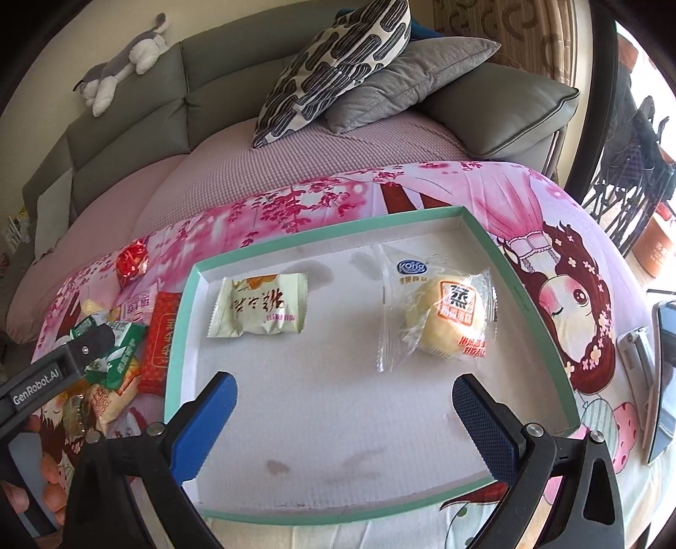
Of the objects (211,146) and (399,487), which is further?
(211,146)

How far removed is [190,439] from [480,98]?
58.0 cm

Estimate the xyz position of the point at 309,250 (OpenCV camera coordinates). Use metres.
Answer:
(-0.033, -0.047, 0.254)

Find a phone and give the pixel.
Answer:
(663, 371)

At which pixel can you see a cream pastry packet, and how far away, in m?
(260, 311), 0.205 m

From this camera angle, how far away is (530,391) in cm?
15.1

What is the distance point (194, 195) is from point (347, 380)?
17.22 inches

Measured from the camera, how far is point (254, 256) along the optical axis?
248 mm

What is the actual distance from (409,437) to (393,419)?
1.7cm

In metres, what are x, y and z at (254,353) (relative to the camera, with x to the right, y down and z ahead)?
(-0.073, 0.046, 0.205)

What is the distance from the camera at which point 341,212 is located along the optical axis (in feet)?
0.956

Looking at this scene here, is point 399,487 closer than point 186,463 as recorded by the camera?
No

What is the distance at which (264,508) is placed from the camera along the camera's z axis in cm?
13.3

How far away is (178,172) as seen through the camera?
1.703 ft

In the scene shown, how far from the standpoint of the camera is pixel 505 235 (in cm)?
24.3

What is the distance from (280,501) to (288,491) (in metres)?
0.011

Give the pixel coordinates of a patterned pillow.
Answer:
(338, 63)

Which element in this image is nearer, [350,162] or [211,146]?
[350,162]

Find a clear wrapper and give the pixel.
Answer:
(447, 325)

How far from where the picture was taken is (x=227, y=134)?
595 mm

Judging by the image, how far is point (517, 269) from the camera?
0.217 meters
